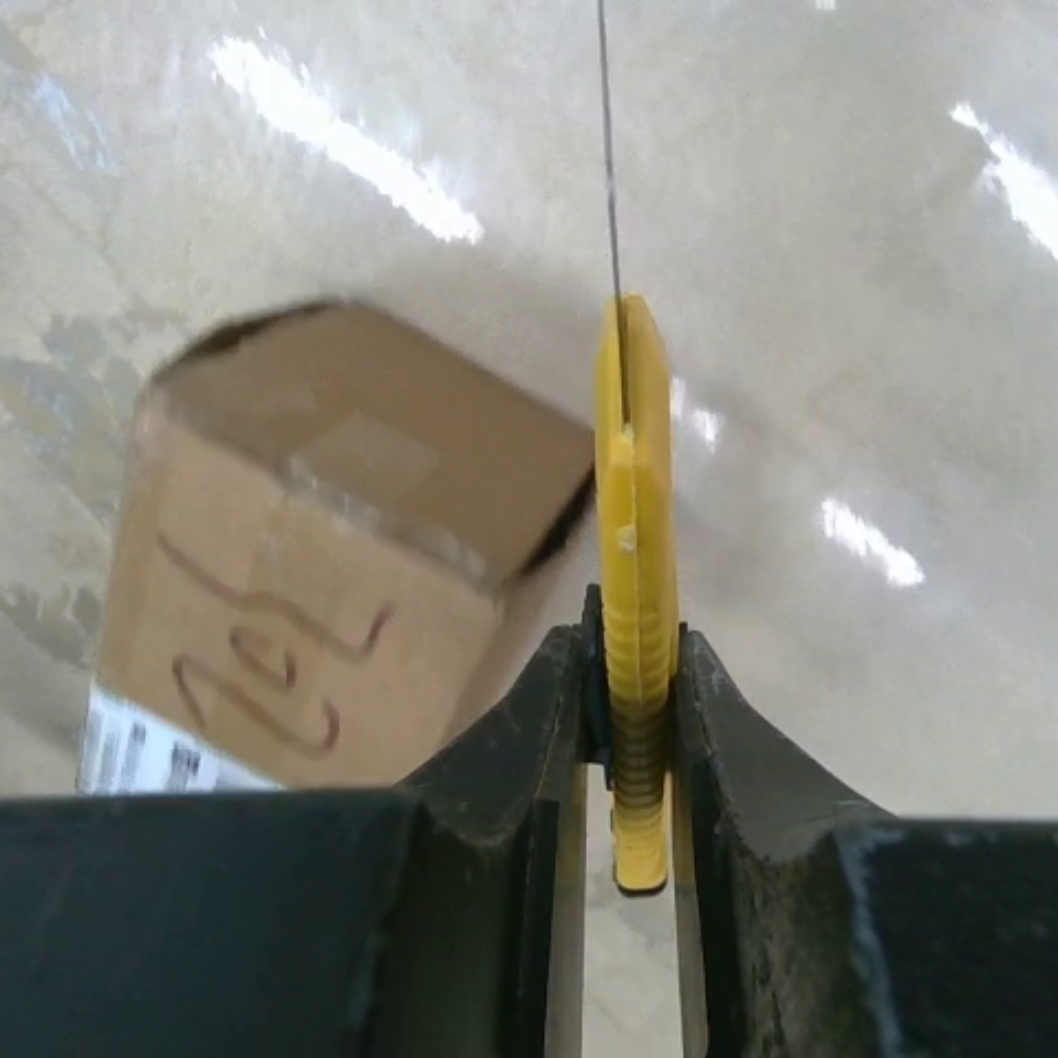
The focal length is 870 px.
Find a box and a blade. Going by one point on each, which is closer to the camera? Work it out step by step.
Box: pixel (353, 508), depth ≈ 15.0 cm
Blade: pixel (609, 159), depth ≈ 17.5 cm
Comparison: 15.0 < 17.5
Answer: box
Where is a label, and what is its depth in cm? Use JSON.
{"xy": [133, 750], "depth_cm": 18.8}
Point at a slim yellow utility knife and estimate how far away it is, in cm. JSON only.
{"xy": [633, 373], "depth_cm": 9.1}
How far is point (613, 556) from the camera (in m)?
0.098
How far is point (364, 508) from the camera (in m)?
0.151
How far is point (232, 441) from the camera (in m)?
0.149
